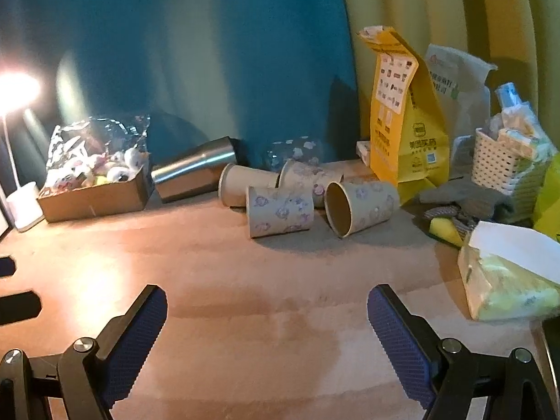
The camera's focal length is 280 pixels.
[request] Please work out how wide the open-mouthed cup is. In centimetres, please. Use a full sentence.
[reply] Edge to edge, the open-mouthed cup spans 6.2 centimetres.
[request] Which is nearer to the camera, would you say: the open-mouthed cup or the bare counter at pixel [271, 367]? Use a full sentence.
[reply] Out of the open-mouthed cup and the bare counter, closest to the camera is the bare counter.
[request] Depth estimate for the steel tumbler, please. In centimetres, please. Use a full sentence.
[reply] From the viewpoint of this photo, the steel tumbler is 46.2 centimetres away.
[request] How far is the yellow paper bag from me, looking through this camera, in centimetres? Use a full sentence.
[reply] The yellow paper bag appears at a camera distance of 33.2 centimetres.
